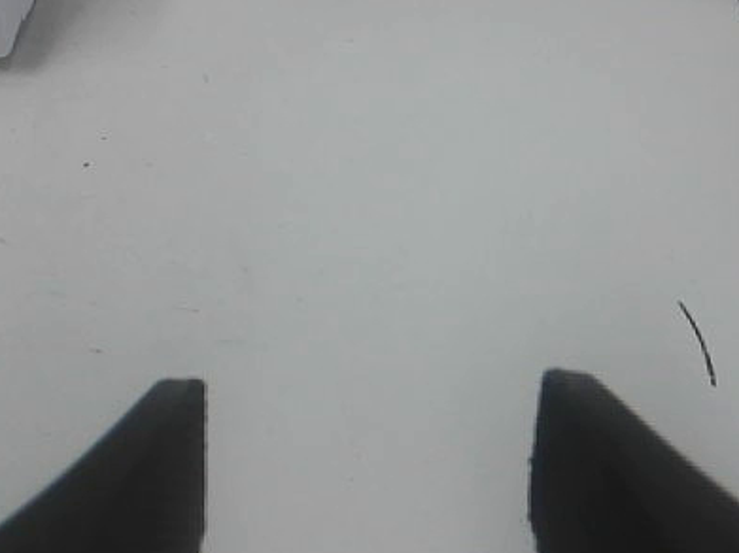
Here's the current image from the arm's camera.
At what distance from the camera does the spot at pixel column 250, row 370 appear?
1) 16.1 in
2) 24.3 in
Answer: 1
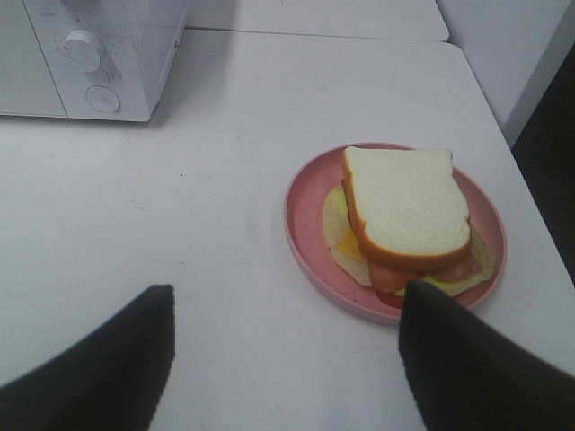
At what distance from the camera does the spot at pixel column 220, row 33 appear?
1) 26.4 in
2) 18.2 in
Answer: 1
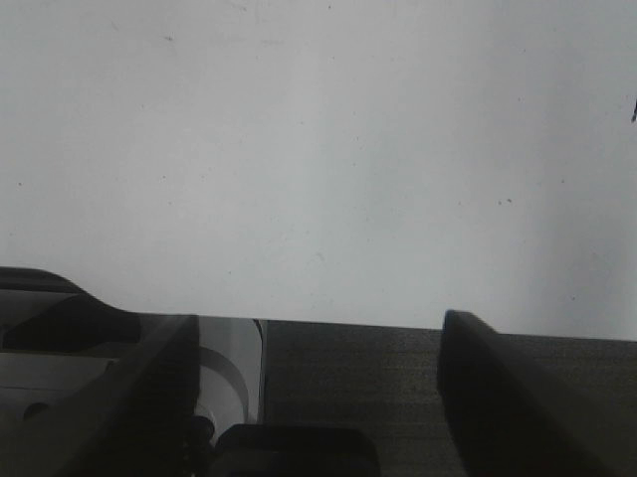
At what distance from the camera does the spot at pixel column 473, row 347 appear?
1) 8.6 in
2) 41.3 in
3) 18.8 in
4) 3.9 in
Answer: 4
